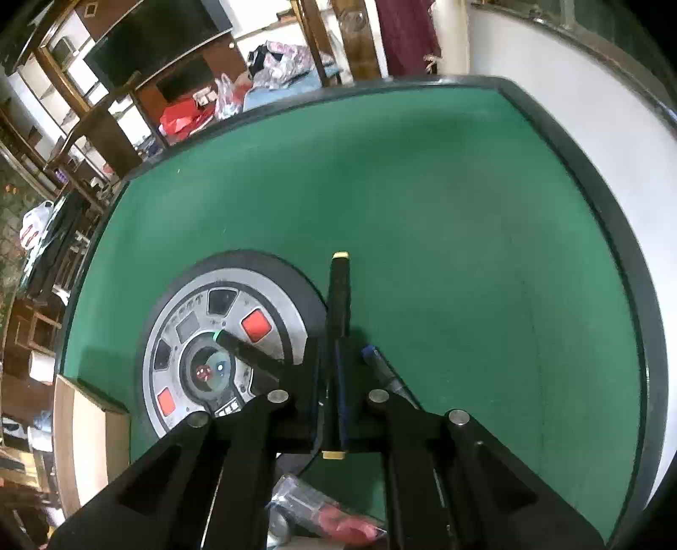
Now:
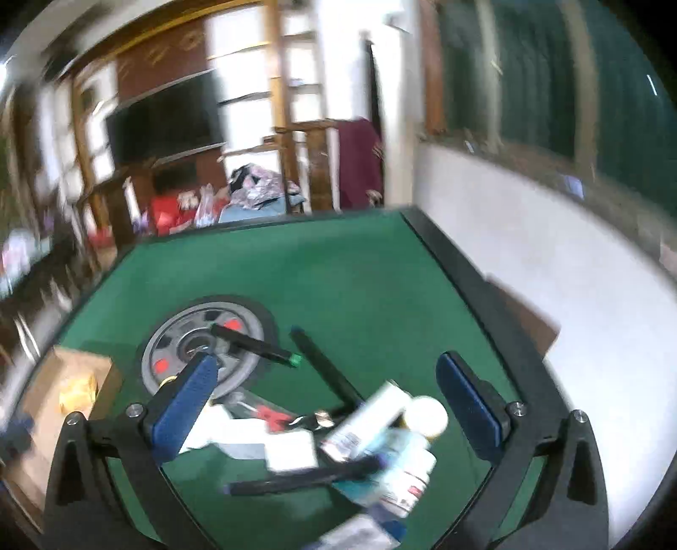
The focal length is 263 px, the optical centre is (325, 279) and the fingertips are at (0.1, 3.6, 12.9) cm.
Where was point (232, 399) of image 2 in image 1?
[281, 491]
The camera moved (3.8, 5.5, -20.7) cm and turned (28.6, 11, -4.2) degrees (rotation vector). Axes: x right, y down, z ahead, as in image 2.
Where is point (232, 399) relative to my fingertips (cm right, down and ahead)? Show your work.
Match in image 1: (281, 491)
Lens distortion: too large to triangulate
Estimated depth ≈ 25.6 cm
Right of the camera ≈ -10.3 cm
Down from the camera ≈ 13.2 cm
From the fingertips = (right, down, depth) − fingertips = (-10.3, 13.2, 25.6) − (0.1, 3.6, 12.9) = (-10.4, 9.6, 12.7) cm
Would closing now pinch that exact spot? no
